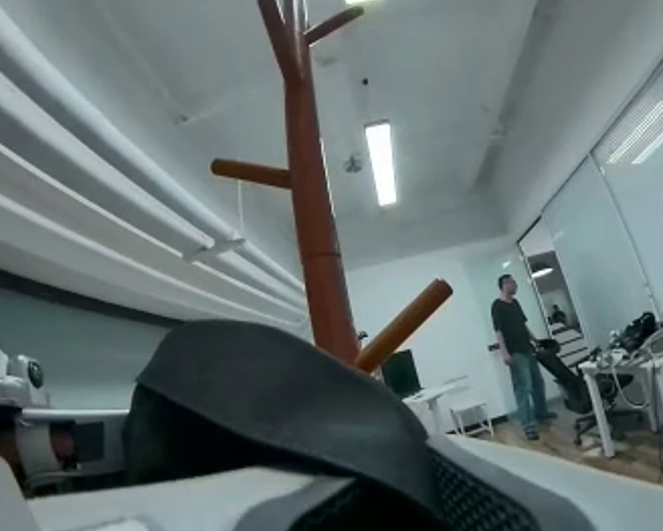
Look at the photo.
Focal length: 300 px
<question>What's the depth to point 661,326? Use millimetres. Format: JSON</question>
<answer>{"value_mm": 1067}</answer>
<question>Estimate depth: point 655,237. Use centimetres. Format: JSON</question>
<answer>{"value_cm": 139.3}</answer>
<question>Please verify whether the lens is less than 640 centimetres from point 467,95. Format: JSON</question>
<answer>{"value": true}</answer>
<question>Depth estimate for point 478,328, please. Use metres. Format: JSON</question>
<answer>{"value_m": 3.728}</answer>
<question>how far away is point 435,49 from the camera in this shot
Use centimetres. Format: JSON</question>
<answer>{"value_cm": 222.5}</answer>
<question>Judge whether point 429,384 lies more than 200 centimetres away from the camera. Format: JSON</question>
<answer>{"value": true}</answer>
